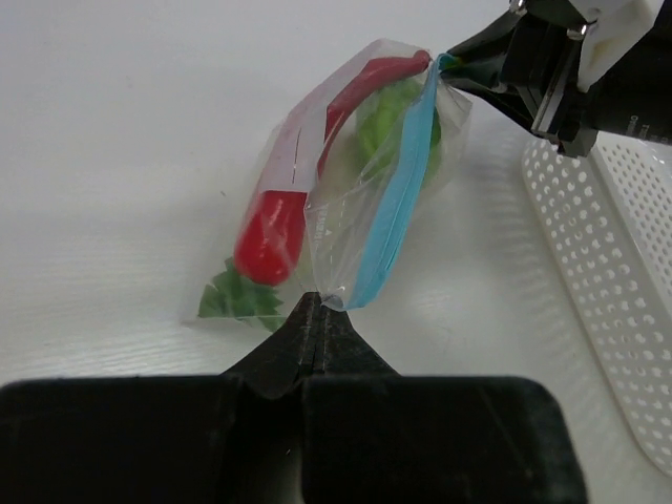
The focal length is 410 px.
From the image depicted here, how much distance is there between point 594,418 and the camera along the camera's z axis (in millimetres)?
303

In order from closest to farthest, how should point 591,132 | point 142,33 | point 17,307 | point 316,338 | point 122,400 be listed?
point 122,400, point 316,338, point 591,132, point 17,307, point 142,33

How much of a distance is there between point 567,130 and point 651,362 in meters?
0.181

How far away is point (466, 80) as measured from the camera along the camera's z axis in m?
0.238

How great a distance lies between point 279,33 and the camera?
1.107 ft

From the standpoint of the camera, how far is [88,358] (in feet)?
0.723

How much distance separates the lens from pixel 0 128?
0.247 m

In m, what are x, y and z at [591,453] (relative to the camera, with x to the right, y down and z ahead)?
(0.182, 0.141, 0.293)

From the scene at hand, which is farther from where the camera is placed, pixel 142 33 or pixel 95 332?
pixel 142 33

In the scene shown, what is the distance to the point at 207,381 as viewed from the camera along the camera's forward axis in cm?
3.5

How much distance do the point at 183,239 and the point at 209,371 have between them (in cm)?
8.3

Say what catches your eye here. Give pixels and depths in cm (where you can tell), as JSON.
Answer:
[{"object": "red chili", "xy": [275, 232], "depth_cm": 17.2}, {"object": "light blue zipper", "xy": [404, 179]}, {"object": "clear zip-top bag", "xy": [336, 201]}]

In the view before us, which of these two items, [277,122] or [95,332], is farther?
[277,122]

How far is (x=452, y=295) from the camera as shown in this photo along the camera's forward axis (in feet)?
0.990

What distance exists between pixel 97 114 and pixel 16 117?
0.044 m

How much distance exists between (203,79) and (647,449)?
16.60 inches

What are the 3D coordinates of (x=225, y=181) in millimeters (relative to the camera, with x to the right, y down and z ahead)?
(-77, -52, 279)

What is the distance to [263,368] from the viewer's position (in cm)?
8.2
